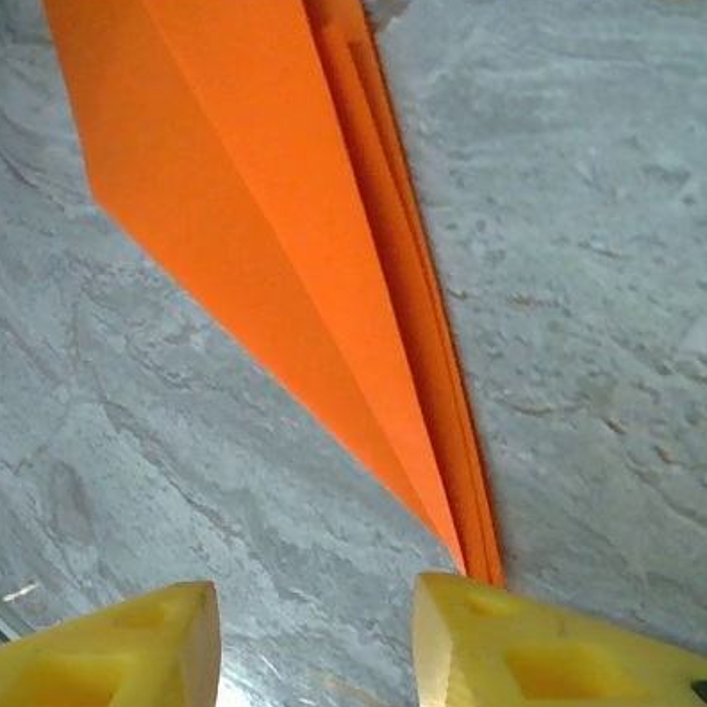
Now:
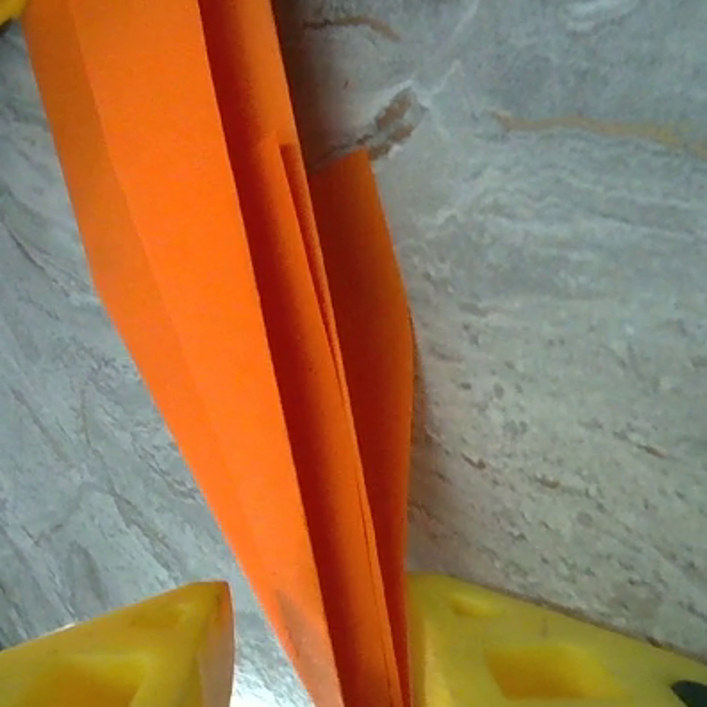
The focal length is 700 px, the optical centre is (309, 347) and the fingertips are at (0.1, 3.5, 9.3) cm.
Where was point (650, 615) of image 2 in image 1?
[607, 399]
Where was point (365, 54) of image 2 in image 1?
out of view
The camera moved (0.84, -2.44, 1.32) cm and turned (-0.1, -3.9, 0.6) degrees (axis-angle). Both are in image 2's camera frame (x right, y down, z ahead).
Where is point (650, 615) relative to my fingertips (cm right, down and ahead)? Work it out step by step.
Match in image 1: (607, 399)
Lens distortion: small
Without the rotation = (607, 399) rotated by (0.1, 3.9, -0.6) degrees = (666, 396)
Parallax in y = 396 - 615 = -219 px
Pixels from centre = 396 - 347 = 49 px
Depth = (focal length * move down - pixels from centre * move ahead) / parallax = (700 * (-2.44) - 49 * 1.32) / (-219) = (-1708 - 64.68) / (-219) = -1772.68 / (-219) = 8.1 cm
Right of the camera = (x - centre x) * depth / focal length = (650 - 309) * 8.1 / 700 = 3.9 cm
Down from the camera = (y - centre y) * depth / focal length = (615 - 347) * 8.1 / 700 = 3.1 cm
From the fingertips = (right, down, depth) - fingertips = (3.9, 3.1, 8.1) - (0.1, 3.5, 9.3) = (3.8, -0.4, -1.2) cm
Between the fingers? maybe
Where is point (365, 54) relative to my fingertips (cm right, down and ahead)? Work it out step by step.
Match in image 1: out of view, so can't triangulate
Depth ≈ 9.4 cm
Right of the camera = (x - centre x) * depth / focal length = (365 - 309) * 9.4 / 700 = 0.8 cm
Down from the camera = (y - centre y) * depth / focal length = (54 - 347) * 9.4 / 700 = -3.9 cm
From the fingertips = (right, down, depth) - fingertips = (0.8, -3.9, 9.4) - (0.1, 3.5, 9.3) = (0.7, -7.4, 0.1) cm
Between the fingers? no
